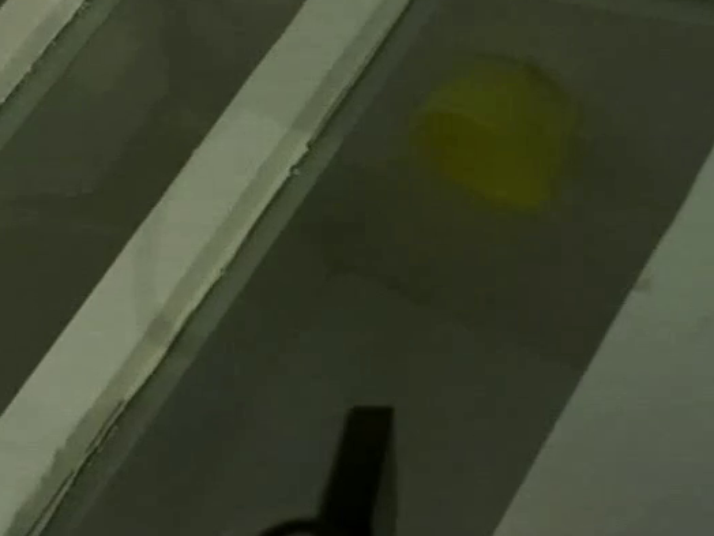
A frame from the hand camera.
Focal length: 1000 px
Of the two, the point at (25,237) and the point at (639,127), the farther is the point at (25,237).
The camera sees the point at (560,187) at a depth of 0.23m.
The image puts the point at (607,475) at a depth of 0.17m.
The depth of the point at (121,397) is 0.24m.
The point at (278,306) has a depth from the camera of 0.24m.
